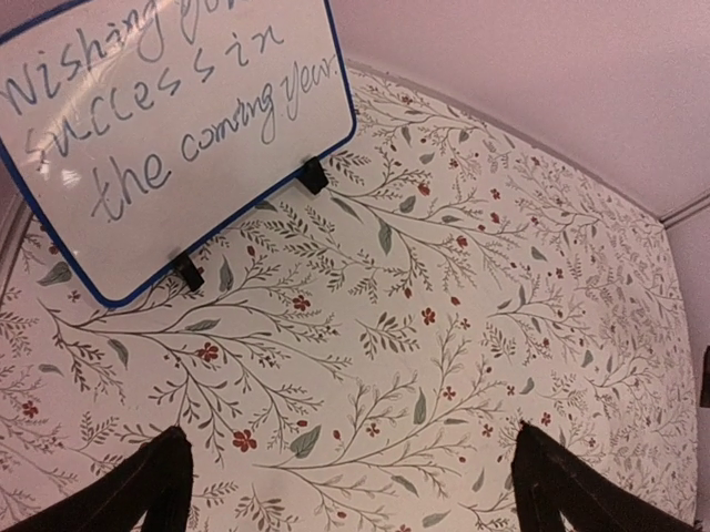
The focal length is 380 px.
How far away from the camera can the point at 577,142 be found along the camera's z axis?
57.7cm

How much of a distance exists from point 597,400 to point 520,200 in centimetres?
30.0

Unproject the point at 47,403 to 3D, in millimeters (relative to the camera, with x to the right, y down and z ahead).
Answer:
(-238, 112, 214)

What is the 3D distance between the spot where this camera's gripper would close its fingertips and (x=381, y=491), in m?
0.24

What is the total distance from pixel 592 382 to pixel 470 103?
1.467 feet

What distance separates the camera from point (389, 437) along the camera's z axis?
307 millimetres

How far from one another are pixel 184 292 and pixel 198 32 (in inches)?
8.04

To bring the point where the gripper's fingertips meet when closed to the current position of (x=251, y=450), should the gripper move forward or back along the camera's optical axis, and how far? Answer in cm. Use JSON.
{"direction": "forward", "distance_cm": 17.0}

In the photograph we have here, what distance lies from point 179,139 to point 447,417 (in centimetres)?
33.4

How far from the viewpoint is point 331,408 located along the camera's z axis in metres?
0.30

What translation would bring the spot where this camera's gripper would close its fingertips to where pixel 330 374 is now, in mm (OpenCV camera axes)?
(-18, 44, 217)

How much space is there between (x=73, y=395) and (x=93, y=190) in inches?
6.24

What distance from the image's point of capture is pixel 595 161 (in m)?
0.61

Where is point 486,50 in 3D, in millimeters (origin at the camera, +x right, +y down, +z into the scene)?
(188, -294, 449)

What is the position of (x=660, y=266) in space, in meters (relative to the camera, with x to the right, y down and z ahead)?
(0.658, 0.012, 0.620)

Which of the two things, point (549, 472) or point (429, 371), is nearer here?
point (549, 472)

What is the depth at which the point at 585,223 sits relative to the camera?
54.1cm

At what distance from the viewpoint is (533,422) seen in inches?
14.37

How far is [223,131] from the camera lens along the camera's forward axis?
27.2 centimetres

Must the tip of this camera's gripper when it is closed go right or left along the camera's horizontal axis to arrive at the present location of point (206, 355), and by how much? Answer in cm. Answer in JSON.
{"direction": "left", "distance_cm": 11.5}

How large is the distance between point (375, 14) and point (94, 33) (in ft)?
1.19

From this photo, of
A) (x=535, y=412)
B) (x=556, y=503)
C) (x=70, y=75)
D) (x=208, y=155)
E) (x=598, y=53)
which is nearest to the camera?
(x=556, y=503)

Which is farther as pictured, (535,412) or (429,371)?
(535,412)

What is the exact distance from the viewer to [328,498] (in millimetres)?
268

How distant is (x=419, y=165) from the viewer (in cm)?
43.8

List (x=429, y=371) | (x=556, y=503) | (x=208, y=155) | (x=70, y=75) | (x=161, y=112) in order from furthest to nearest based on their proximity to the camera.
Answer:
1. (x=429, y=371)
2. (x=208, y=155)
3. (x=161, y=112)
4. (x=70, y=75)
5. (x=556, y=503)

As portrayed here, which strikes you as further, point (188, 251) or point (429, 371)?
point (429, 371)
